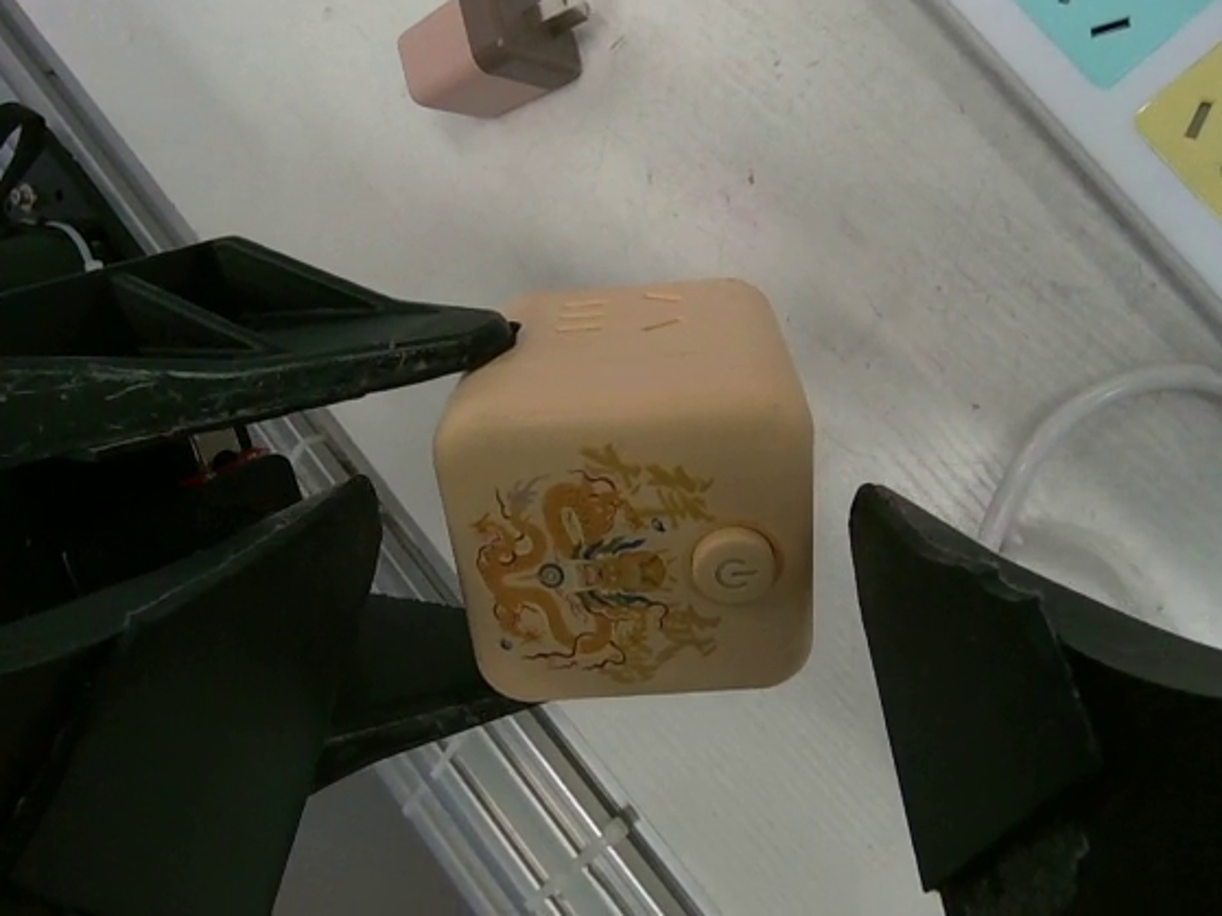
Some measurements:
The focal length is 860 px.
(1) Which direction should a lid resting on the tan cube plug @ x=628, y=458 be shifted in the image to cover the white power strip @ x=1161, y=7 instead, right or left? Format: JSON
Solution: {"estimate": "right"}
(2) Which vertical edge of the picture, right or left, is furthest from the white power strip? Format: JSON
Solution: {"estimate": "left"}
